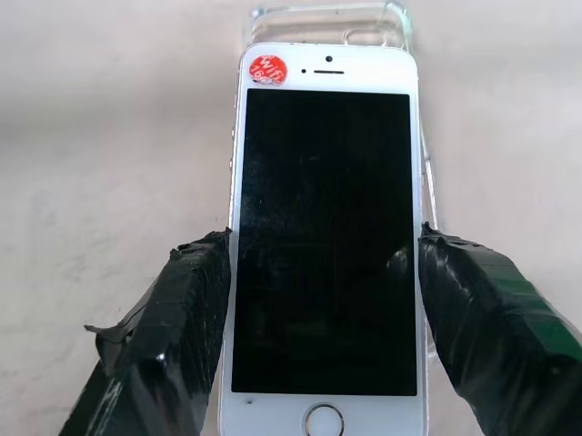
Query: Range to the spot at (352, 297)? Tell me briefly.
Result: 3.8 inches.
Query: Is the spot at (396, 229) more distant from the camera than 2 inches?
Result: yes
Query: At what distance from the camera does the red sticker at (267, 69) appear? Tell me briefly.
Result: I'd estimate 4.4 inches.
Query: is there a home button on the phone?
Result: yes, at the bottom
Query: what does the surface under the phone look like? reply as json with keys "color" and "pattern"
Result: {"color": "light beige", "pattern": "mostly plain"}
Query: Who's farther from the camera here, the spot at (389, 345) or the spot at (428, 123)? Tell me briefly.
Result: That's the spot at (428, 123).
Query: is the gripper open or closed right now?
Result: open, with its fingers apart on either side of the phone
